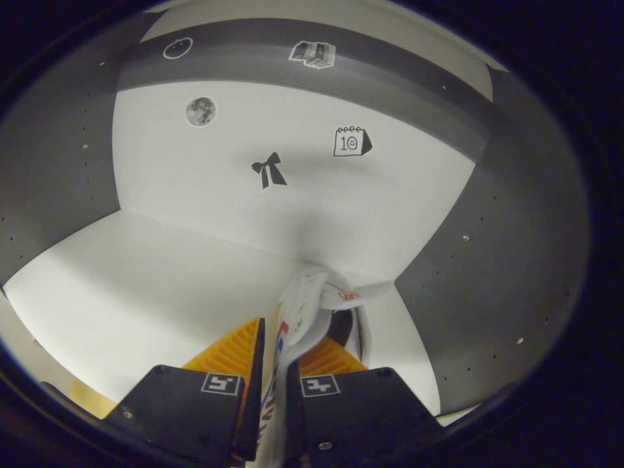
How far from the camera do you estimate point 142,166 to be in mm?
204

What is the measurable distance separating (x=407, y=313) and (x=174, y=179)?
1.273 ft

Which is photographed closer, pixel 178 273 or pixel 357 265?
pixel 178 273

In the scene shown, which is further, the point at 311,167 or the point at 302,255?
the point at 302,255

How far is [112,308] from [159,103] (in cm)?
26.9

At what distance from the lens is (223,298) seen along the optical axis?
19.1 cm

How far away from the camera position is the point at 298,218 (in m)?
0.263

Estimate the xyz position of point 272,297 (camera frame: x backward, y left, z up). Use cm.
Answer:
(-21.8, 4.3, -8.0)

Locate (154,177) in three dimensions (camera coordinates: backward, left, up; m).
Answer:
(-0.218, 0.215, 0.093)

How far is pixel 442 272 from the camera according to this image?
22.7 centimetres

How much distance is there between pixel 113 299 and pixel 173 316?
0.070 meters

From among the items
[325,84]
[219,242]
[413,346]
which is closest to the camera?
[325,84]

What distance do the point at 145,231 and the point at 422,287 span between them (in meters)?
0.407

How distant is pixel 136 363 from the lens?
0.280ft

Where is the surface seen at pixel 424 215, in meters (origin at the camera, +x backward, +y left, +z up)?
(-0.255, -0.155, 0.029)

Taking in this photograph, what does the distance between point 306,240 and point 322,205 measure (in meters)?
0.062

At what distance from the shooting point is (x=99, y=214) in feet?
0.635

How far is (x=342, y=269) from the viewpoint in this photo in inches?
12.44

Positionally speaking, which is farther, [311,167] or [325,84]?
[311,167]

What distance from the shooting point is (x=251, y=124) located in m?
0.187

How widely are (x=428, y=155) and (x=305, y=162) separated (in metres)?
0.151

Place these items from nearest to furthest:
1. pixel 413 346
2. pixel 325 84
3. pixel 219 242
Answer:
pixel 325 84, pixel 413 346, pixel 219 242

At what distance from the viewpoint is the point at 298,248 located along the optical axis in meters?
0.293
